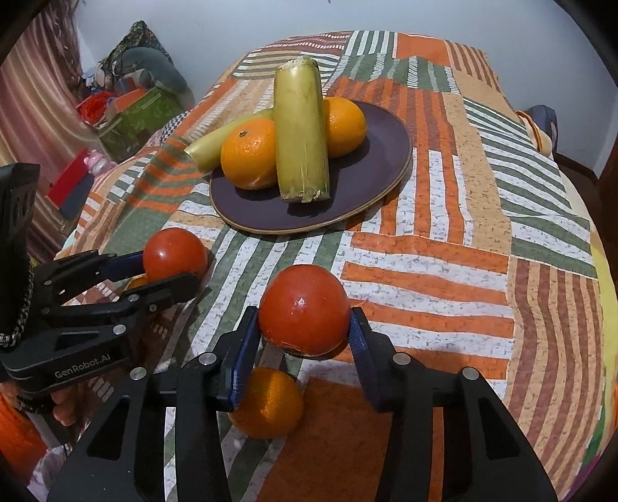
1. With the gripper opened to 9.6 cm, will the red fruit at (303, 316) fit between the fingers? (yes/no)
Yes
2. Which of the red fruit at (303, 316) or the purple plate at (365, 175) is the shorter distance from the camera?
The red fruit
3. The small orange at (247, 152) or the yellow fruit at (269, 412): which one is nearer the camera?
The yellow fruit
4. distance the yellow fruit at (269, 412) and the small orange at (247, 152)
Roughly is fine.
17 cm
5. Could you tell me how far apart the red fruit at (303, 316) and the purple plate at (365, 175) really are? Roughly is fine.
13 cm
